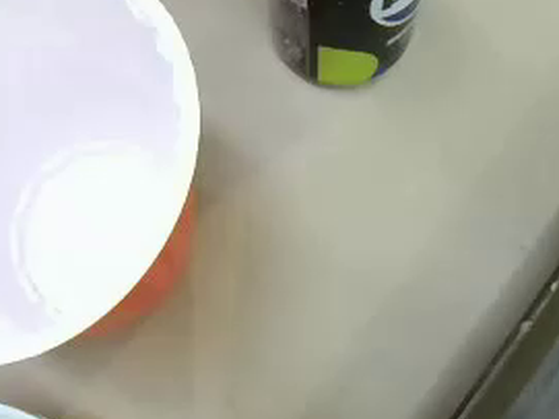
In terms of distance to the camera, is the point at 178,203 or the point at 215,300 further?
the point at 215,300

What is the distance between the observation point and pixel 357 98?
26.7cm

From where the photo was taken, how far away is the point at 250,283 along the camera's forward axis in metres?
0.253

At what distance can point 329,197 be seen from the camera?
0.259 metres

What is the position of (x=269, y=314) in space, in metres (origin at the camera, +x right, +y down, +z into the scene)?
(-0.004, 0.035, 0.251)

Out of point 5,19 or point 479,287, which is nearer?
point 5,19

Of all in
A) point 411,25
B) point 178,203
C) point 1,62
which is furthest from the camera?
point 411,25

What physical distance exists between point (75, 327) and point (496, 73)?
186 millimetres

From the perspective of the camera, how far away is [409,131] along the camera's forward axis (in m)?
0.263

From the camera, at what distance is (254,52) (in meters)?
0.273

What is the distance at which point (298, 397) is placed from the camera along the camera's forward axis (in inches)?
9.60

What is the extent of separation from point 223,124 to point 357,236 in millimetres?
62

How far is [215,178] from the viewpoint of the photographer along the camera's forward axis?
0.263 m

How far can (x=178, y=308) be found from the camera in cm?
25.3

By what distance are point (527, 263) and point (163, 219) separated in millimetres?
149

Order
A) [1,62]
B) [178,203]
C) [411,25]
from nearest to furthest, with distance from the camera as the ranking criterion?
[178,203]
[1,62]
[411,25]

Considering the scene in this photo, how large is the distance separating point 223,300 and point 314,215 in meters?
0.042

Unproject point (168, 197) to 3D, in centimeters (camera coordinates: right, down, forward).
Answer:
(-2.3, -0.3, 15.2)

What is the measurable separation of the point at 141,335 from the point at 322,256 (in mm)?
68

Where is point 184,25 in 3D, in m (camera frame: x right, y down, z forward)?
(-0.037, -0.069, 0.277)

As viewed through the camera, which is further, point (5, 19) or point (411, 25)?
point (411, 25)

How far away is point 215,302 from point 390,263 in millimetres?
61

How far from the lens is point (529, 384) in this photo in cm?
23.6
